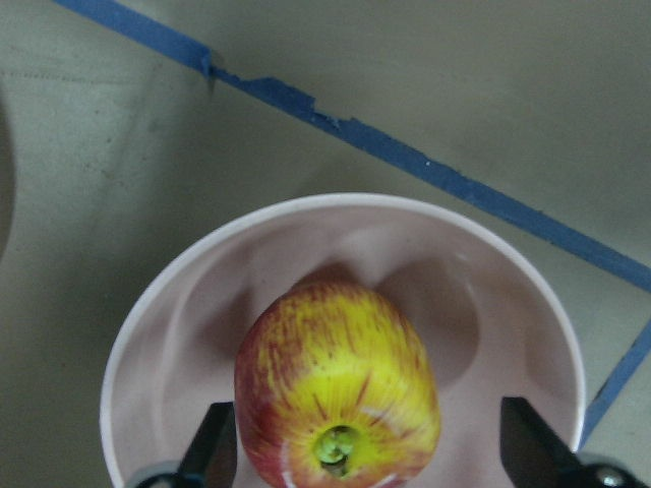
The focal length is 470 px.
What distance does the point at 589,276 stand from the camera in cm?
21.2

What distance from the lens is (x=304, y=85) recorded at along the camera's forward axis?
0.609 ft

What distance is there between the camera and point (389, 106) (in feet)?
0.621

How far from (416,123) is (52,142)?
146mm

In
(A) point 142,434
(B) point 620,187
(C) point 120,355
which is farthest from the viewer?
(B) point 620,187

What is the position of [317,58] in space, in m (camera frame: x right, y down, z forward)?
(-0.005, -0.072, 0.183)

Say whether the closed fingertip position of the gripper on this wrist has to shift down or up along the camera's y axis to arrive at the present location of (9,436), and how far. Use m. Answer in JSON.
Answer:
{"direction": "down", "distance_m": 0.032}

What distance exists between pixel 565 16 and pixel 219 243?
161 mm

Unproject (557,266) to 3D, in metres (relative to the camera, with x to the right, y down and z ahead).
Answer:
(0.102, 0.011, 0.210)

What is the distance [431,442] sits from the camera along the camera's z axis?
0.504 feet

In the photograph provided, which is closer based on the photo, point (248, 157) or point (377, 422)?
point (377, 422)

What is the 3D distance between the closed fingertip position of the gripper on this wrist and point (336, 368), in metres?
0.030

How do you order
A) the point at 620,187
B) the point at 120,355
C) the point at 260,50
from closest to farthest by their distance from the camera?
the point at 120,355 → the point at 260,50 → the point at 620,187

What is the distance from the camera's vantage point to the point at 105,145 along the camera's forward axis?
0.187 m

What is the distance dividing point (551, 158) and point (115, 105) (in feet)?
0.586

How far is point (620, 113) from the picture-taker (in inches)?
7.66

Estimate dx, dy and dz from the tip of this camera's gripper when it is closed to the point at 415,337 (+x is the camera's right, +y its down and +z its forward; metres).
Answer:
(0.018, -0.026, 0.002)

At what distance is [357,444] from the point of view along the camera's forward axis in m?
0.146

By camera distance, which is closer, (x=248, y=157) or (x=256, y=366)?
(x=256, y=366)

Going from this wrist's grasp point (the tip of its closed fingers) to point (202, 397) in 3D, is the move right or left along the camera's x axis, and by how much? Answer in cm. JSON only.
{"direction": "left", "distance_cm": 6.5}

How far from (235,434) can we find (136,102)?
0.129 metres

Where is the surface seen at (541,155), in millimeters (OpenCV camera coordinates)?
(89, -37, 197)

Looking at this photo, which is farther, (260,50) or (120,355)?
(260,50)

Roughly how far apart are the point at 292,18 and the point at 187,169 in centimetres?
7.2

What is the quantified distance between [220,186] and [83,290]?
0.075 m

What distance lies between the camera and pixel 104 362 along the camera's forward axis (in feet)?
0.690

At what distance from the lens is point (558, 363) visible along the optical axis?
15.2cm
